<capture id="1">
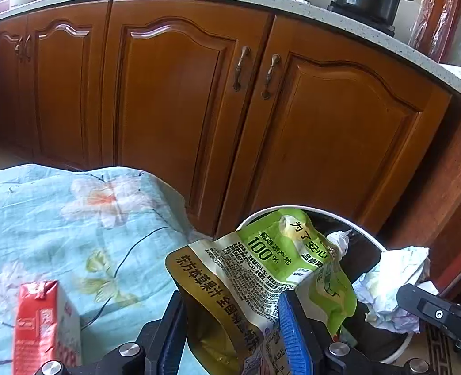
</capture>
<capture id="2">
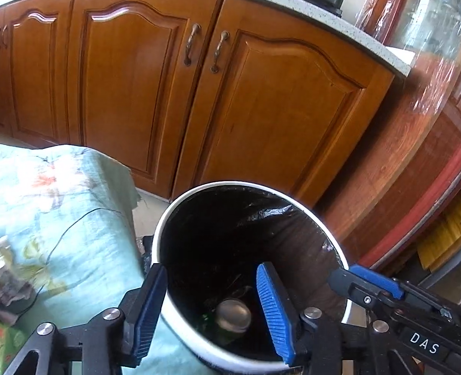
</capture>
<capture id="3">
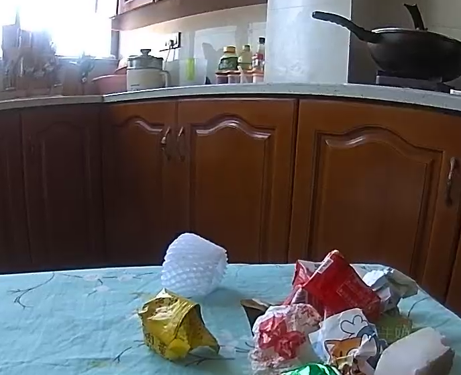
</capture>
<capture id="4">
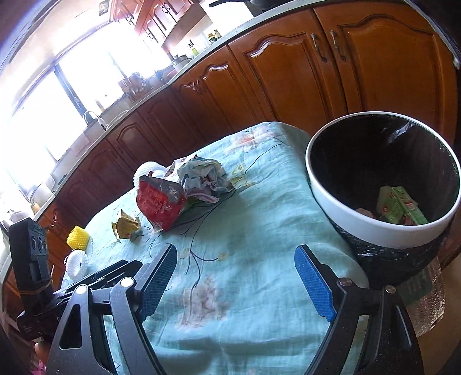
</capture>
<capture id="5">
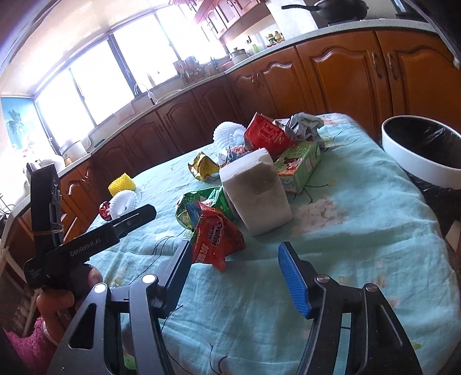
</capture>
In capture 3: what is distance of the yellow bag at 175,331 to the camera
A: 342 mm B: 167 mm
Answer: A: 342 mm
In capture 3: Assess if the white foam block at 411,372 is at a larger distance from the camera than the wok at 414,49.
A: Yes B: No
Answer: B: No
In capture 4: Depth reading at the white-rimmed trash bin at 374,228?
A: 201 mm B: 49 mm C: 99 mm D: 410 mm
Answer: C: 99 mm
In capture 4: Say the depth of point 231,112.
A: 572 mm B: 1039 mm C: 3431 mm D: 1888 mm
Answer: B: 1039 mm
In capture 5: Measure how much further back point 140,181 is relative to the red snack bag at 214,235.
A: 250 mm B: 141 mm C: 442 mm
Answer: C: 442 mm
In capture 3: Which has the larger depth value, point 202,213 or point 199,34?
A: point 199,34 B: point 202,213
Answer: A: point 199,34
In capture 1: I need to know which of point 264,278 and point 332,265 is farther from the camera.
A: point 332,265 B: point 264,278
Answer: A: point 332,265
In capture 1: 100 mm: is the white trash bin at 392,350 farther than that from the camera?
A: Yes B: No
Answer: A: Yes
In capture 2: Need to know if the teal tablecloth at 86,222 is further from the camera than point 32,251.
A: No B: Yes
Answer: B: Yes
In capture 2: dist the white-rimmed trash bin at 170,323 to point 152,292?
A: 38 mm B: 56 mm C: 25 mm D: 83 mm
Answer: D: 83 mm
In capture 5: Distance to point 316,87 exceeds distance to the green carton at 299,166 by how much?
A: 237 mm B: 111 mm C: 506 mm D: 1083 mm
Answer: C: 506 mm
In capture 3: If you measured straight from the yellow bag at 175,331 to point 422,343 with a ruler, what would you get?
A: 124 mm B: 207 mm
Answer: B: 207 mm
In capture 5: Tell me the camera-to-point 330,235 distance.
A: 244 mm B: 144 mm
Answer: B: 144 mm
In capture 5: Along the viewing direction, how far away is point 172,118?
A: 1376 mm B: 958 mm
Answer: A: 1376 mm
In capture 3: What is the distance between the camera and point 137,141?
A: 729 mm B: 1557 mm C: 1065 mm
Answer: B: 1557 mm
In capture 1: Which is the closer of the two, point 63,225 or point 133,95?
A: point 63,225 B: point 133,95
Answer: A: point 63,225
